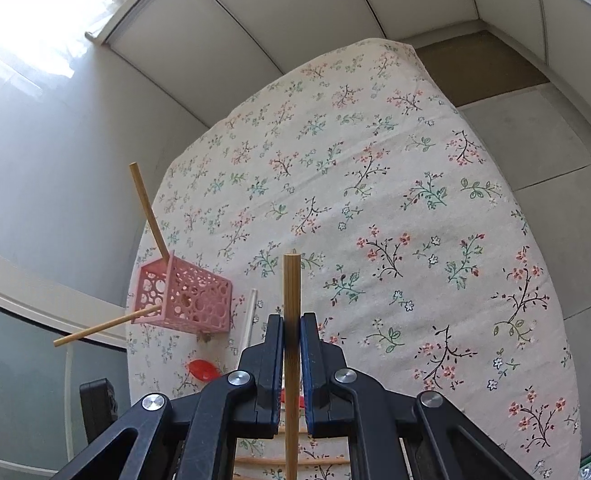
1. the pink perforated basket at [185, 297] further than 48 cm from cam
No.
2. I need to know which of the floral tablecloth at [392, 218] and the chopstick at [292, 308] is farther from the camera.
The floral tablecloth is deeper.
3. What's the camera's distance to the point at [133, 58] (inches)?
About 29.2 in from the camera.
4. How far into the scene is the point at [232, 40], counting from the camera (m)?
Maybe 0.760 m.
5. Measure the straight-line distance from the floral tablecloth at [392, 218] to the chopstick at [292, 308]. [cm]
Best guess: 18.9 cm.
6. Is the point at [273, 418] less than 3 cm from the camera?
No.
